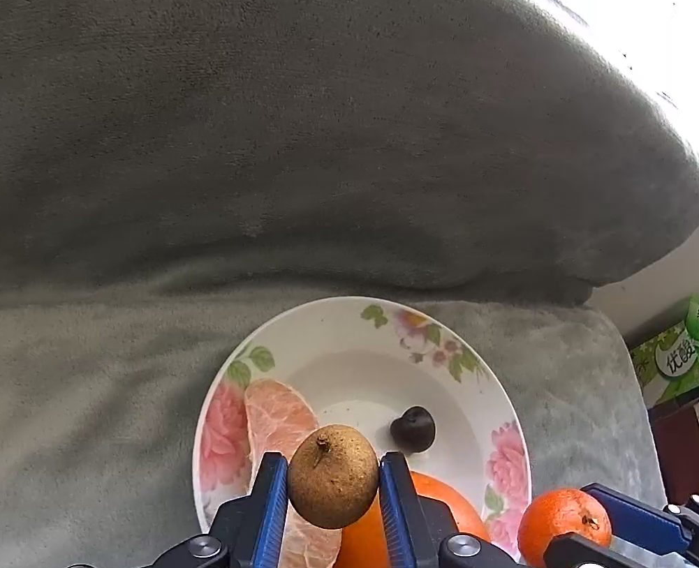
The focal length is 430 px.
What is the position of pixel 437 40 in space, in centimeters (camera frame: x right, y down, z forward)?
(3.5, -9.9, 15.0)

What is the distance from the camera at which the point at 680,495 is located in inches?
21.26

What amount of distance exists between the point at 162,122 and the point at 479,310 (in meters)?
0.242

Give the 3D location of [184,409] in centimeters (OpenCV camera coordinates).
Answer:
(-7.6, 5.6, 18.0)

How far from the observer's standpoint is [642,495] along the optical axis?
0.945ft

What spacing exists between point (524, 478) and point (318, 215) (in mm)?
183

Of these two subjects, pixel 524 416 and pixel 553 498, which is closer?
pixel 553 498

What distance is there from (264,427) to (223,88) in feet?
0.442

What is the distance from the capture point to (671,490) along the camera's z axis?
559 mm

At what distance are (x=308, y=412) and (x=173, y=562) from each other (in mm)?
110

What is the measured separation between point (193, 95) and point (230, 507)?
143mm

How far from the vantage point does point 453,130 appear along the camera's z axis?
0.634 feet

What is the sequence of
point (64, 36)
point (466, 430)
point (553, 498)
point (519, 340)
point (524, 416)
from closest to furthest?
point (64, 36) < point (553, 498) < point (466, 430) < point (524, 416) < point (519, 340)

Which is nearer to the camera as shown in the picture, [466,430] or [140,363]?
[140,363]

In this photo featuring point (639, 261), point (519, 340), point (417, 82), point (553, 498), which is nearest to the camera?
point (553, 498)

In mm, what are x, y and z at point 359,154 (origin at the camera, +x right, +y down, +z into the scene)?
(5, -61, 196)

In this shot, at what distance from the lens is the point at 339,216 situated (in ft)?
0.749

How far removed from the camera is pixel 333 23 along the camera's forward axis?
0.136 metres

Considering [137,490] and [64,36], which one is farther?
[137,490]

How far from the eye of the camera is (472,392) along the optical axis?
22.9 centimetres

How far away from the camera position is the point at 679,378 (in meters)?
0.560

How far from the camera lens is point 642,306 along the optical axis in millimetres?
614

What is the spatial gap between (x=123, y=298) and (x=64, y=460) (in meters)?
0.092
